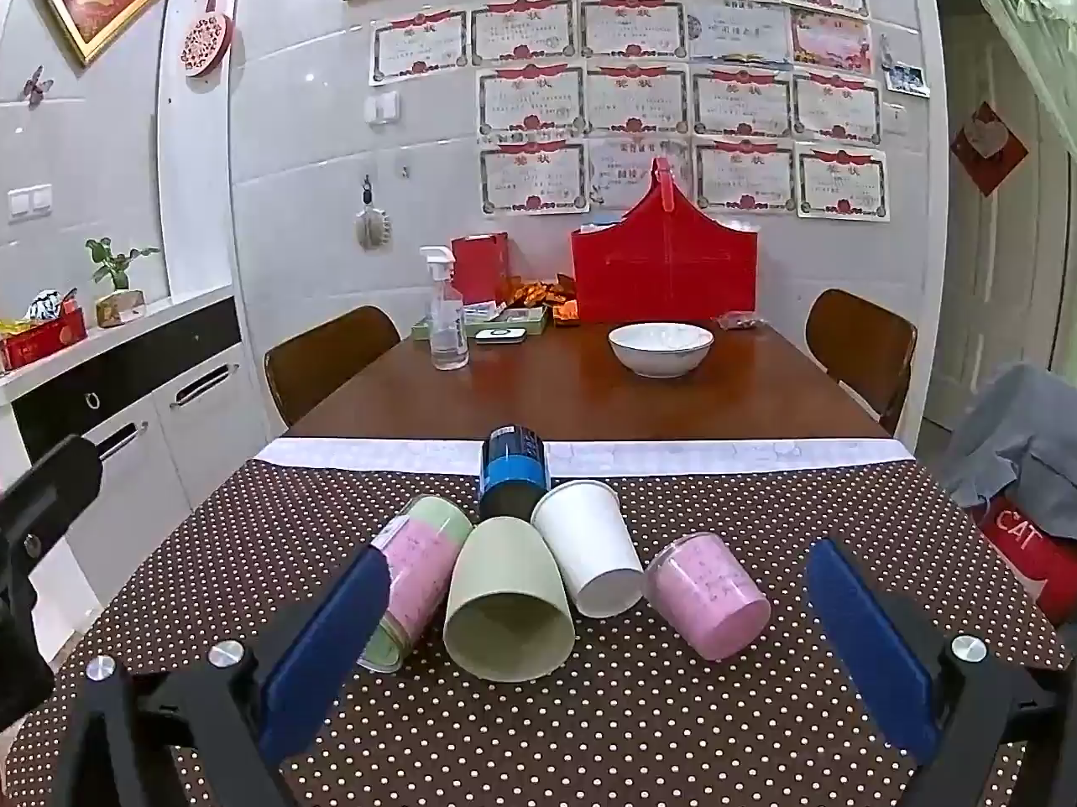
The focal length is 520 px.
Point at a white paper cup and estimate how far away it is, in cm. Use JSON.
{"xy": [582, 524], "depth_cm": 36.1}
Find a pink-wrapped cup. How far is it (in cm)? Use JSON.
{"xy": [703, 592], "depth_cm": 29.8}
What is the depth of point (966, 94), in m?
1.529
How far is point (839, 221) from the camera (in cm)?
122.7
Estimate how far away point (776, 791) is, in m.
0.207
